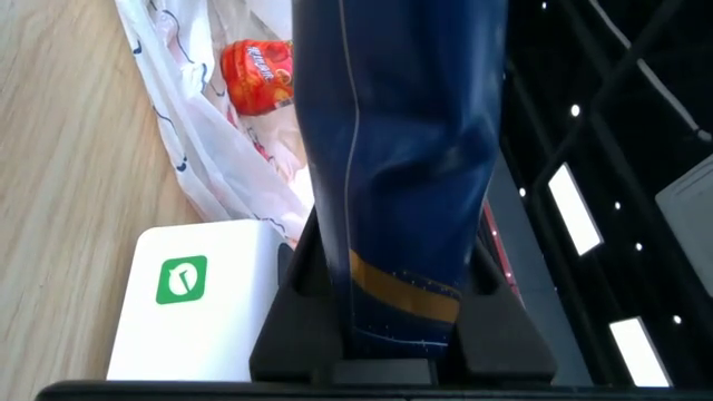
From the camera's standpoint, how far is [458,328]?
0.07 m

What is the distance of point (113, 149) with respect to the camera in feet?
0.51

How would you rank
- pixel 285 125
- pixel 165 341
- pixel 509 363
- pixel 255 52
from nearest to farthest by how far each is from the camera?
1. pixel 509 363
2. pixel 165 341
3. pixel 255 52
4. pixel 285 125

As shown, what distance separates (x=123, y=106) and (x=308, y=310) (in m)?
0.15

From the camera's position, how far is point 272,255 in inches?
6.07

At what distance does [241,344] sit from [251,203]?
12.0cm

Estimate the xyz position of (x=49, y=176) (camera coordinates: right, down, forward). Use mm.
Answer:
(-105, -9, 124)

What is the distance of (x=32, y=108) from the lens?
12.2 cm

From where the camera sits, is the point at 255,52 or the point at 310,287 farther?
the point at 255,52

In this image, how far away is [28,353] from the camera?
10.7cm

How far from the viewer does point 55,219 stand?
0.12 meters

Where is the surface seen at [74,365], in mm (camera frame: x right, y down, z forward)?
(-93, 54, 120)

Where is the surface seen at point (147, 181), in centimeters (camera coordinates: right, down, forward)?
(-9.9, -1.0, 17.4)

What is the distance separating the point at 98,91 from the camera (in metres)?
0.15

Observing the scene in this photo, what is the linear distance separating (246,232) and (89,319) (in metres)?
0.06

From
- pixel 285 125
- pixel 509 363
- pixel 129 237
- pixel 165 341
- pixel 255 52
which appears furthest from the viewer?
pixel 285 125

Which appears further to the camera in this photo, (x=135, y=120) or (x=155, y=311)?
(x=135, y=120)

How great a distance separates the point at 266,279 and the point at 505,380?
4.09 inches

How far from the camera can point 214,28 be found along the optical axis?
0.978ft

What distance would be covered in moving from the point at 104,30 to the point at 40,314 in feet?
0.41

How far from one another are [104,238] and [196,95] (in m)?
0.09

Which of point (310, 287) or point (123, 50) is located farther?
point (123, 50)

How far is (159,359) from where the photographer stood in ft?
0.42
